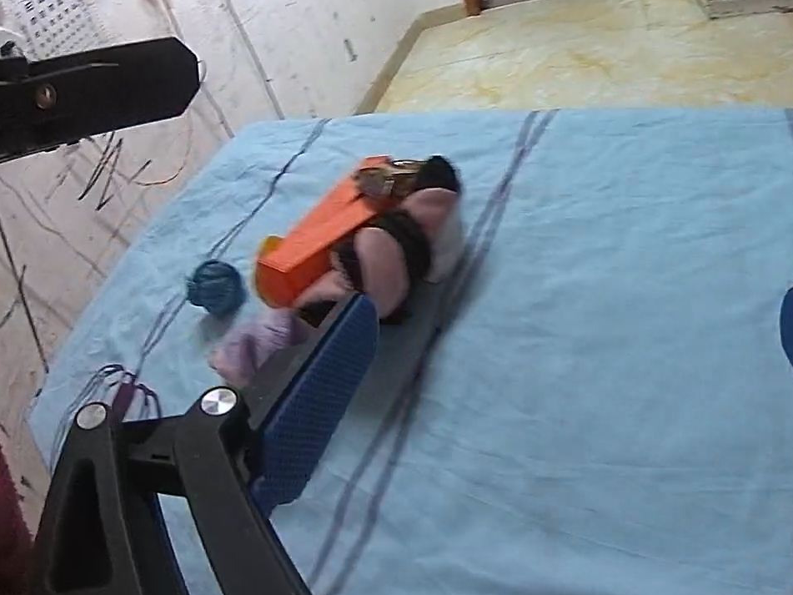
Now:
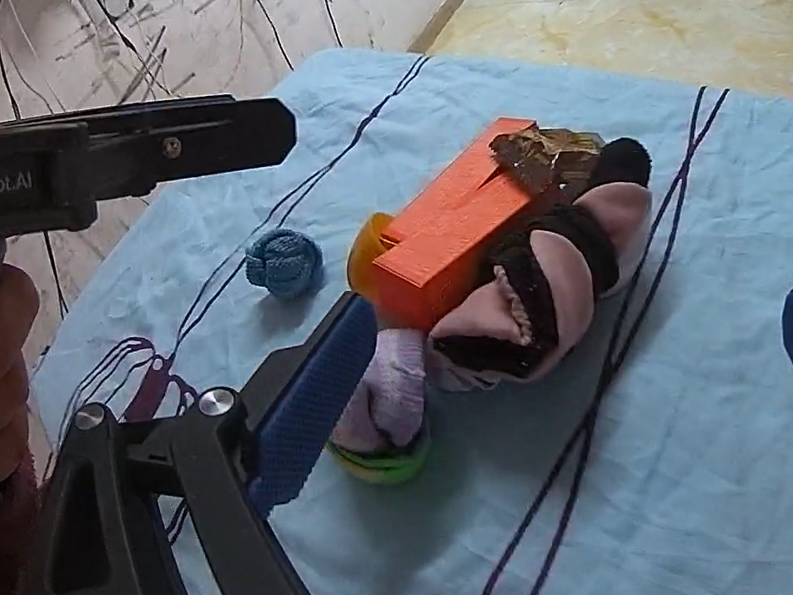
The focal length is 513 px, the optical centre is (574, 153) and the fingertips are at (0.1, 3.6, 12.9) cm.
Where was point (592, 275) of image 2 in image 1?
[405, 257]
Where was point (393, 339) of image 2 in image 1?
[270, 312]
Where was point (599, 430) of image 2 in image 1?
[424, 378]
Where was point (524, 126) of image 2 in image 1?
[380, 160]
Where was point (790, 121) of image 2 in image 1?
[604, 126]
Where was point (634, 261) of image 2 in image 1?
[453, 250]
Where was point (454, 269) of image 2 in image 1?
[312, 261]
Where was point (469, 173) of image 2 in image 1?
[338, 199]
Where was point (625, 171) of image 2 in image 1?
[435, 179]
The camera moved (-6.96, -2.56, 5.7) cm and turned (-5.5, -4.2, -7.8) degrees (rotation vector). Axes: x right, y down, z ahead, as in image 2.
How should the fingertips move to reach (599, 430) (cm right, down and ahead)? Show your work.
In image 1: (424, 378)
Lens distortion: too large to triangulate
Estimated depth ≈ 15.8 cm
Right of the camera ≈ 0.8 cm
Down from the camera ≈ 9.5 cm
From the fingertips = (right, down, depth) − fingertips = (0.8, 9.5, 15.8) − (0.1, 3.6, 12.9) = (0.7, 5.9, 2.9) cm
Between the fingers? no
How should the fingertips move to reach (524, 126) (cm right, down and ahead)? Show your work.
In image 1: (380, 160)
Lens distortion: too large to triangulate
Estimated depth ≈ 24.6 cm
Right of the camera = (x − centre x) × depth / focal length = (524 − 574) × 24.6 / 513 = -2.4 cm
Down from the camera = (y − centre y) × depth / focal length = (126 − 153) × 24.6 / 513 = -1.3 cm
From the fingertips = (right, down, depth) − fingertips = (-2.4, -1.3, 24.6) − (0.1, 3.6, 12.9) = (-2.5, -4.9, 11.7) cm
Between the fingers? no
